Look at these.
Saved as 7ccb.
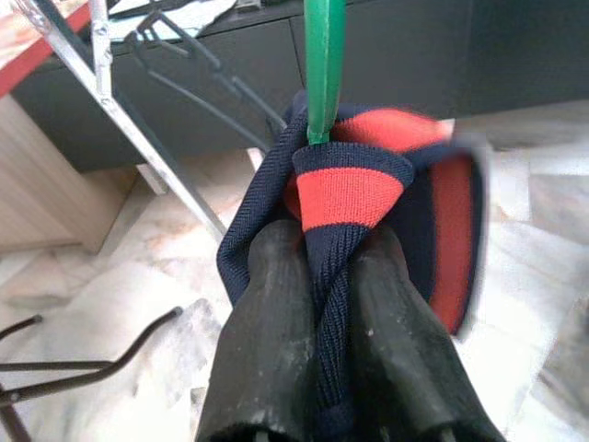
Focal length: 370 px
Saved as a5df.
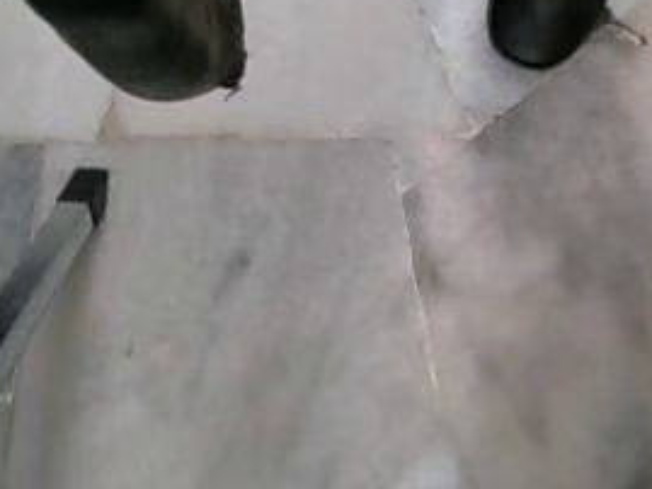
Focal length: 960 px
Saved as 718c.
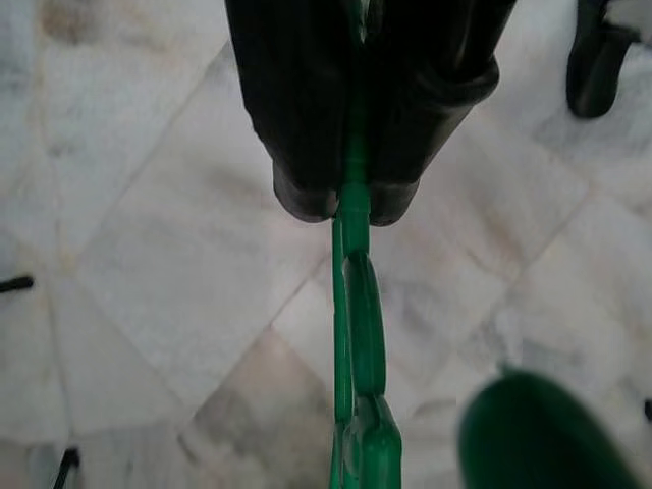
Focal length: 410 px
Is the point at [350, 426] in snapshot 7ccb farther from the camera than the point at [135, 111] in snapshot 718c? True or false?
False.
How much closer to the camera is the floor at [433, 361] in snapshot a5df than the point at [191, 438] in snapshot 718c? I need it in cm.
11.8 centimetres.
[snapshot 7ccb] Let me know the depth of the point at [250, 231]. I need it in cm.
About 9.8 centimetres.
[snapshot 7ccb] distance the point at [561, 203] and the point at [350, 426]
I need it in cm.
About 108.6 centimetres.
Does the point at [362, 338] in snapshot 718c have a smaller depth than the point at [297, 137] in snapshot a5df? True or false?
True.
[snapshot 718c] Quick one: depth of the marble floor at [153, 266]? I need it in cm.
About 67.8 centimetres.
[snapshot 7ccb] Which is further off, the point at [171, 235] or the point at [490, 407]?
The point at [171, 235].
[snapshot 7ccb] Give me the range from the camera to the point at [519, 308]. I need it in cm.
About 79.1 centimetres.
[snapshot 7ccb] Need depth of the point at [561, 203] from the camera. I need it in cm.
About 92.4 centimetres.
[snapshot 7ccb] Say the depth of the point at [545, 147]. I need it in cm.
About 104.3 centimetres.
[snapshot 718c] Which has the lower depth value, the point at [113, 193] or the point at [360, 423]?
The point at [360, 423].
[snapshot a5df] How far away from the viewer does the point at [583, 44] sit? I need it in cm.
About 59.7 centimetres.
